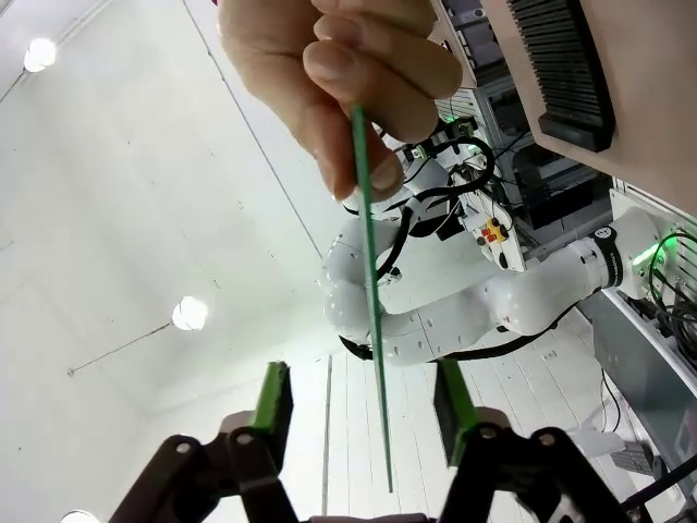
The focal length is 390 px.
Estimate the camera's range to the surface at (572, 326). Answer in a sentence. The depth of the surface at (572, 326) is 315 cm.
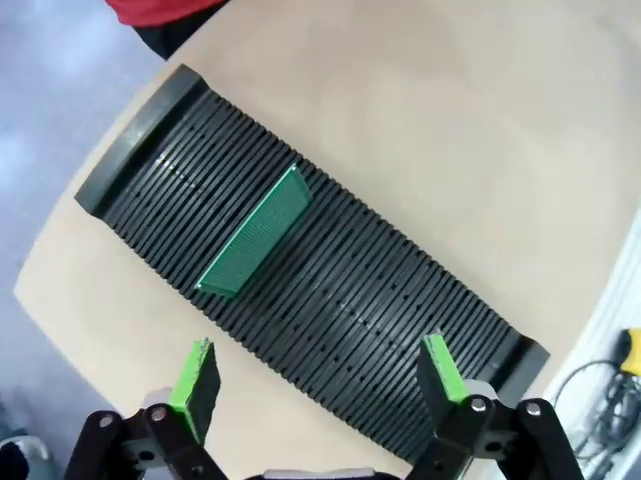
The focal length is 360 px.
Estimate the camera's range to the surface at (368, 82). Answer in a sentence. The depth of the surface at (368, 82) is 37 cm.
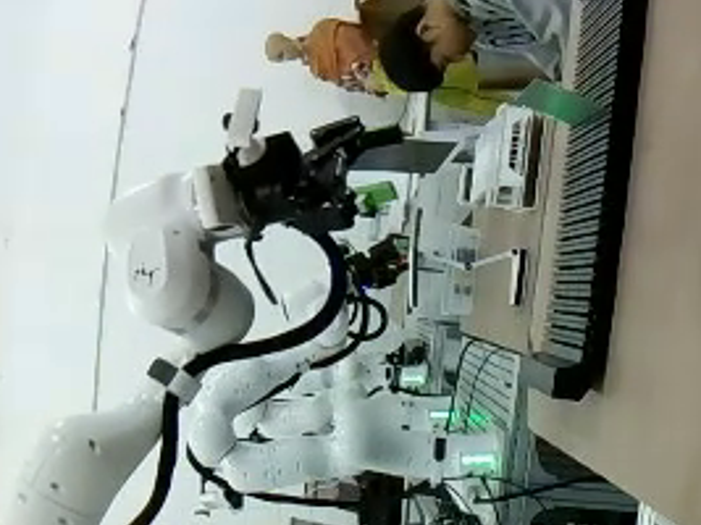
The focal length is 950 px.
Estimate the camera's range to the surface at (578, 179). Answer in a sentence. The depth of the surface at (578, 179) is 98 cm.
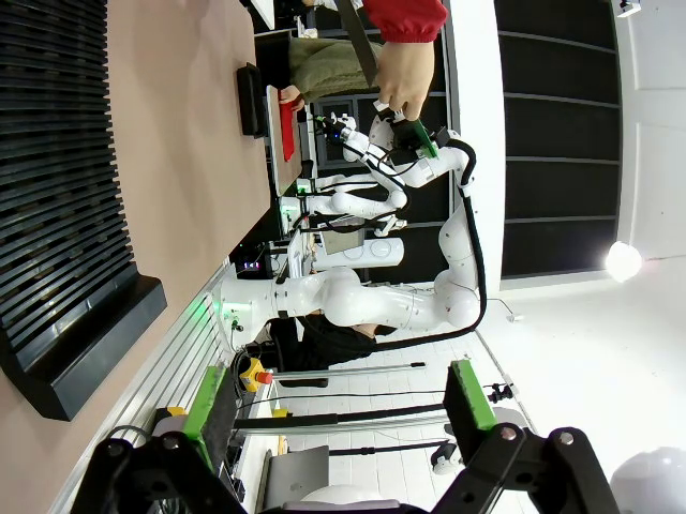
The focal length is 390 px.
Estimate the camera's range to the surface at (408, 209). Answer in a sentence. The depth of the surface at (408, 209) is 528 cm.
